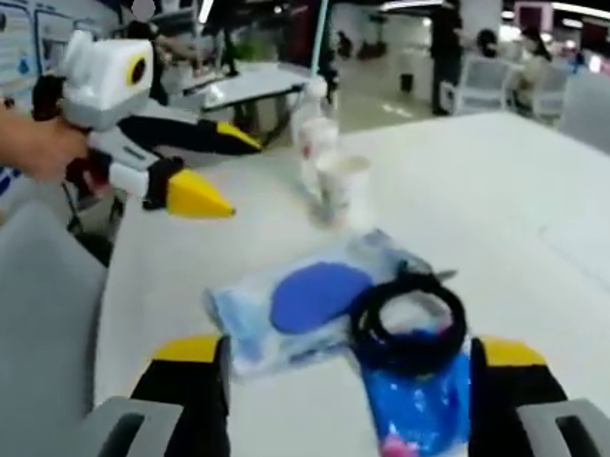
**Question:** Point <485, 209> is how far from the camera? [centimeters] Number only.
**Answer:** 39.7

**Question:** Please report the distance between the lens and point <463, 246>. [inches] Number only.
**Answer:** 13.4

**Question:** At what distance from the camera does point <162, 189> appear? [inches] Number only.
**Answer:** 7.7

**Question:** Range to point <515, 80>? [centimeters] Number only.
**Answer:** 194.6

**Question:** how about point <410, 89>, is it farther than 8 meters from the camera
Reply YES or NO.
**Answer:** NO

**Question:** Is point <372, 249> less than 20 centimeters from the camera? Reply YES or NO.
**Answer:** NO

